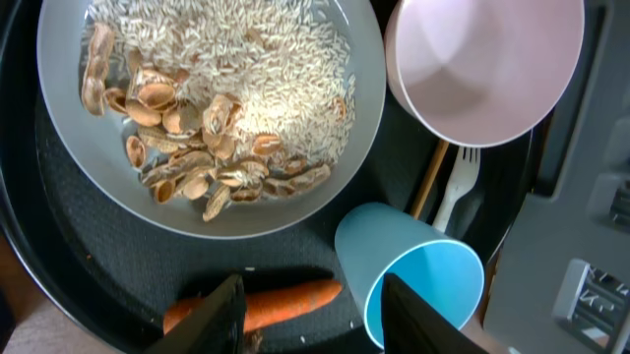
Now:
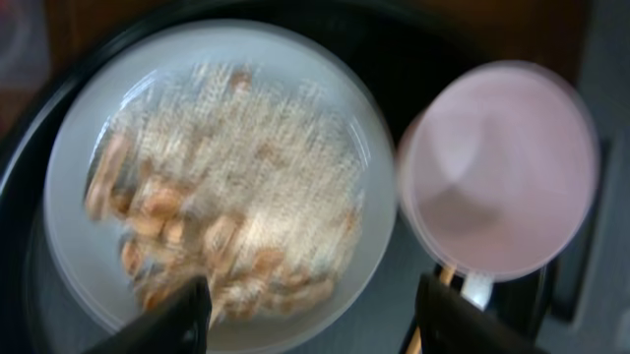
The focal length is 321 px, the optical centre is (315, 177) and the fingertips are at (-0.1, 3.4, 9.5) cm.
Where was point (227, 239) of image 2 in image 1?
[225, 123]
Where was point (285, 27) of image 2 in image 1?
out of view
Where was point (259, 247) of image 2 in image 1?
[256, 132]
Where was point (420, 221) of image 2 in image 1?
[408, 102]
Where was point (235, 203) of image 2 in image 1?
[228, 86]
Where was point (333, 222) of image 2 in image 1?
[325, 108]
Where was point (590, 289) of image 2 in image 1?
[569, 164]
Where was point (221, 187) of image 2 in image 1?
[213, 71]
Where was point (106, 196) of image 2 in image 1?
[101, 89]
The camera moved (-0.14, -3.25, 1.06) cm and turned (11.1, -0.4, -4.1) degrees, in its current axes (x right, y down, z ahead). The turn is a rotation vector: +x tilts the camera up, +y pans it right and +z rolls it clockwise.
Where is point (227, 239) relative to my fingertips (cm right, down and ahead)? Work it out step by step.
Same point in image 1: (225, 123)
Lens distortion: small
With the camera's turn undone = (225, 123) rotated by (-11.1, 0.4, 4.1) degrees = (231, 180)
Parallax in y = 180 - 239 = -59 px
Pixels from centre = 180 - 177 = 3 px
Depth = (focal length · move down - pixels from centre · move ahead) / parallax = (321 · (-3.25) - 3 · 1.06) / (-59) = (-1043.25 - 3.18) / (-59) = -1046.43 / (-59) = 17.7 cm
Right of the camera = (x - centre x) · depth / focal length = (227 - 315) · 17.7 / 321 = -4.9 cm
Down from the camera = (y - centre y) · depth / focal length = (239 - 177) · 17.7 / 321 = 3.4 cm
Offset = (right, down, depth) - fingertips = (-4.9, 3.4, 17.7) - (-0.1, 3.4, 9.5) = (-4.8, 0.0, 8.2) cm
Would the fingertips close on that exact spot? no
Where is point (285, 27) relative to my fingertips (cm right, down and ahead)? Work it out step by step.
Same point in image 1: out of view, so can't triangulate
Depth ≈ 19.0 cm
Right of the camera = (x - centre x) · depth / focal length = (285 - 315) · 19.0 / 321 = -1.8 cm
Down from the camera = (y - centre y) · depth / focal length = (27 - 177) · 19.0 / 321 = -8.9 cm
Offset = (right, down, depth) - fingertips = (-1.8, -8.9, 19.0) - (-0.1, 3.4, 9.5) = (-1.7, -12.3, 9.5) cm
Would the fingertips close on that exact spot? no
